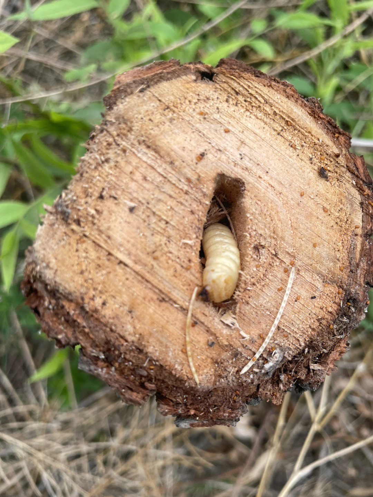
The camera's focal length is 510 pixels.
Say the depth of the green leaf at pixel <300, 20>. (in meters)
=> 0.252 m
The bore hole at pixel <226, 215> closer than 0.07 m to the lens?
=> no
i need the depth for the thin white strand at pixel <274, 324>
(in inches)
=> 6.6 in
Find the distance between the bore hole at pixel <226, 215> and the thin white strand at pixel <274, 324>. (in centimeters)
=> 4.2 cm
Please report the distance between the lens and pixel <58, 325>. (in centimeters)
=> 16.1 cm
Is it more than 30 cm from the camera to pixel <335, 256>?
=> no
